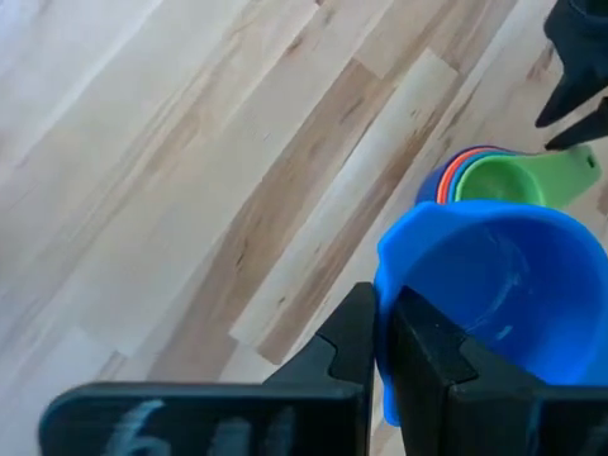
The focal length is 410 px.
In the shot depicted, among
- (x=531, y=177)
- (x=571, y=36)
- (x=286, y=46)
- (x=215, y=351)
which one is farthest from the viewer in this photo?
(x=286, y=46)

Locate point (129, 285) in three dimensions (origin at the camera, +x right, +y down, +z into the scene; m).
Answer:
(-0.118, 0.040, 0.294)

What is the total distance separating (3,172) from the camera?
29.1 centimetres

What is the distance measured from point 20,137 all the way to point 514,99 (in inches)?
15.01

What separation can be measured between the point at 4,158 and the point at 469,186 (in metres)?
0.310

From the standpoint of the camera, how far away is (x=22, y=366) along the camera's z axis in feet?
0.924

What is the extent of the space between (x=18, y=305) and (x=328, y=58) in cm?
27.9

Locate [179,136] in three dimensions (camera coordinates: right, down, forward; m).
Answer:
(-0.089, -0.066, 0.307)

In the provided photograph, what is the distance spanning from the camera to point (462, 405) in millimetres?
52

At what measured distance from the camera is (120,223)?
0.974 feet

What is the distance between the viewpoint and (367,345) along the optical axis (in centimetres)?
7.0

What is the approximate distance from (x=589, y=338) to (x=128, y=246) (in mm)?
277

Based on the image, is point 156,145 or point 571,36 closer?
point 571,36

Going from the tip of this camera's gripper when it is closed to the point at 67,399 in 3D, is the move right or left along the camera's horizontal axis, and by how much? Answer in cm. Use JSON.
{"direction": "left", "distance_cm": 4.2}

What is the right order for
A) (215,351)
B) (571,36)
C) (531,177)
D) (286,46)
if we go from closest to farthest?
(571,36) < (531,177) < (215,351) < (286,46)

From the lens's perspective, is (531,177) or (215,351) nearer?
(531,177)

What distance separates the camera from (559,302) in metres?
0.109

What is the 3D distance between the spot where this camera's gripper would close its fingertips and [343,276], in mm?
204

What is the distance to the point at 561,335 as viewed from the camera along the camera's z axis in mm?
108

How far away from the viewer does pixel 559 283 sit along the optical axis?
0.109m

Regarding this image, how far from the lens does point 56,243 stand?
291mm

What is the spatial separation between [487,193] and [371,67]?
14.0 centimetres

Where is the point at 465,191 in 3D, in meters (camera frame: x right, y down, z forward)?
(0.108, -0.024, 0.265)

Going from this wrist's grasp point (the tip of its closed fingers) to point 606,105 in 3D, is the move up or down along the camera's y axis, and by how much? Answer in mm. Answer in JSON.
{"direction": "up", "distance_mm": 93}

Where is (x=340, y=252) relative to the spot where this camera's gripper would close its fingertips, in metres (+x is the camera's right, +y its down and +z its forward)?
(0.007, -0.001, 0.205)

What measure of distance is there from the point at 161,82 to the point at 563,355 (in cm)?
30.2

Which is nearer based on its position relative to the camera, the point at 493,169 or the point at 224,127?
the point at 493,169
